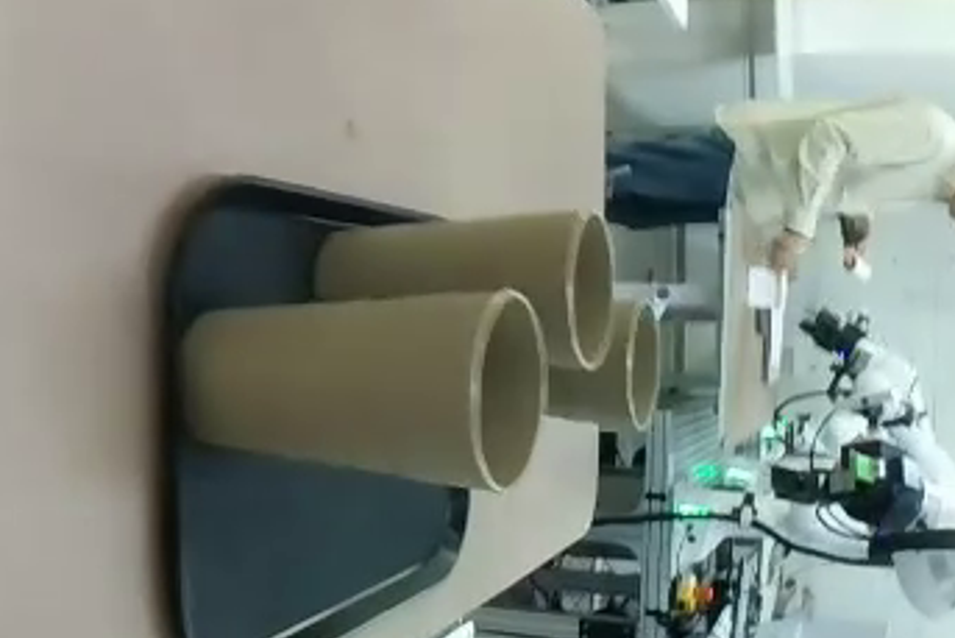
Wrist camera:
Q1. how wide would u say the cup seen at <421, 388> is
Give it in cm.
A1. 7.2 cm, roughly.

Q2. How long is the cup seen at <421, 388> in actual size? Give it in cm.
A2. Looks like 17.1 cm.

